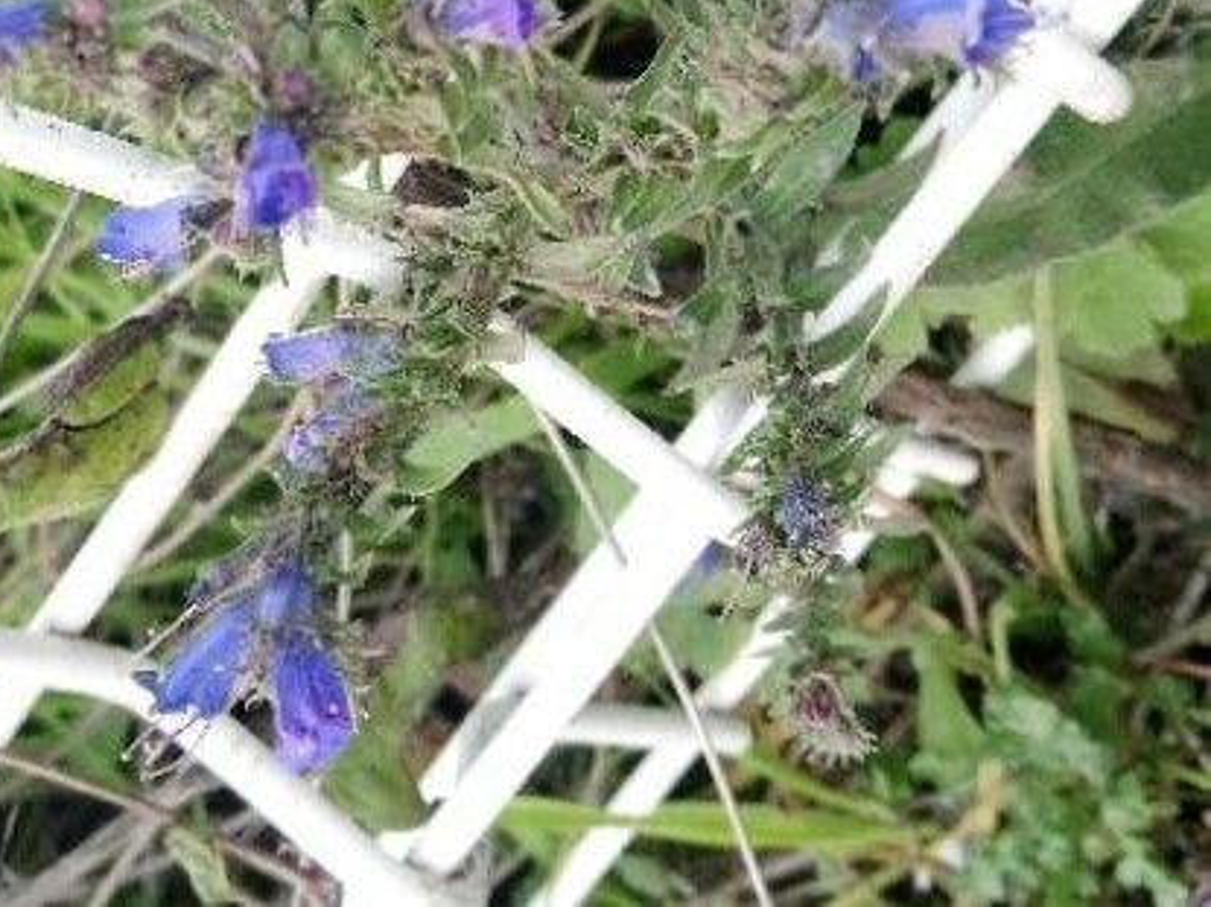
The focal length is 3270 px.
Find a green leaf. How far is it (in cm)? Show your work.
Location: (716, 826)
Edges: (503, 812), (911, 838)
Span in pixels = sqrt((911 - 503)^2 + (838 - 812)^2) = 409 px
Actual span: about 6.8 cm
Distance from the camera = focal length * actual span / span in pixels = 3270 * 6.8 / 409 = 54.4 cm
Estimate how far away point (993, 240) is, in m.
0.470
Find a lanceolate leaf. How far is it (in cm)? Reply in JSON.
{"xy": [56, 465], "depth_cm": 46.5}
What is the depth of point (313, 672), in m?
0.395
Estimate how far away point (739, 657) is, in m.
0.524
